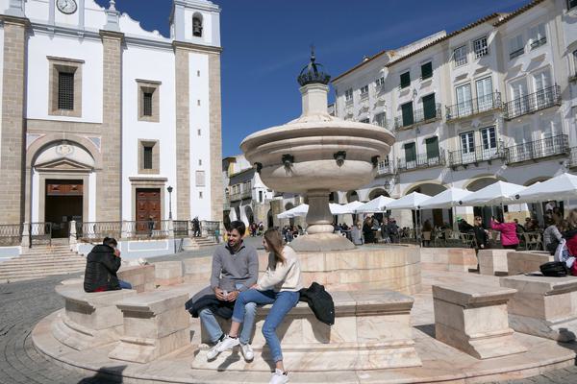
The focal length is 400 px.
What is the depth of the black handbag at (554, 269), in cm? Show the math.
Edge pixels: (539, 269), (568, 269)
Actual size: about 32.9 cm
Size in pixels = 568 - 539 = 29 px
Distance from the camera = focal length * actual size / size in pixels = 400 * 32.9 / 29 = 453.8 cm
